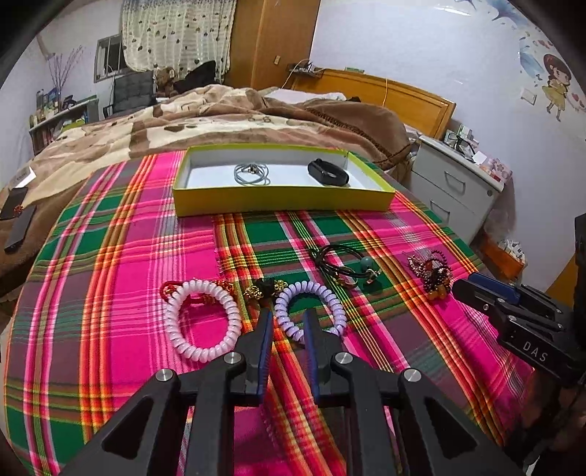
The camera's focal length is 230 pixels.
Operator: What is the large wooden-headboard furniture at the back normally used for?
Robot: sleeping
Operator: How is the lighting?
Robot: The room is brightly and fairly evenly lit.
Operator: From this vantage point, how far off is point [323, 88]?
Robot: The distance from the camera to point [323, 88] comes out to 1.457 m.
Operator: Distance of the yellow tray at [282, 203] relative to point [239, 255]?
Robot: Taking depth into account, point [239, 255] and the yellow tray at [282, 203] are 0.086 m apart.
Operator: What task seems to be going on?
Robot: sorting hair ties and bracelets
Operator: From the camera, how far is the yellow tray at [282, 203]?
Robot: The yellow tray at [282, 203] appears at a camera distance of 0.246 m.
